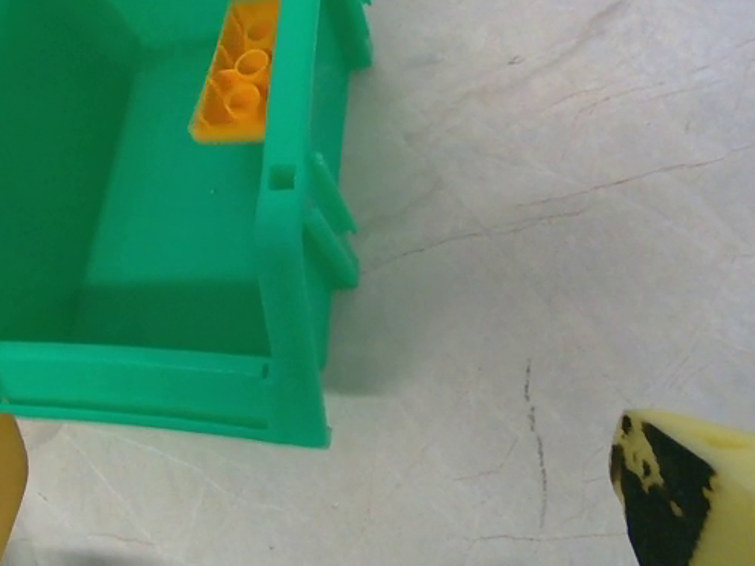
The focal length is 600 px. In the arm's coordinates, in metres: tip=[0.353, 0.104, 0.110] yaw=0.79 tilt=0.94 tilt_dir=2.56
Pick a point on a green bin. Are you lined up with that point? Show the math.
Green bin: pixel (133, 384)
Spot straight below the gripper: (404, 471)
Offset right in the picture: about -0.070 m
Offset up in the picture: about 0.024 m
Picture right, in the arm's axes = (cos(yaw), sin(yaw)) = (cos(0.79), sin(0.79)) = (0.704, 0.710)
Picture up, in the arm's axes = (-sin(yaw), cos(yaw)) = (-0.710, 0.704)
Move = offset right * picture right + offset up * picture up = -0.070 * (0.704, 0.710) + 0.024 * (-0.710, 0.704) = (-0.066, -0.033) m
Goal = tip + move = (0.353, 0.104) + (-0.066, -0.033) = (0.287, 0.071) m
Distance to move = sqrt((-0.066)^2 + (-0.033)^2) = 0.074 m
Lined up (within 0.02 m)? 0.074 >= 0.02, so no
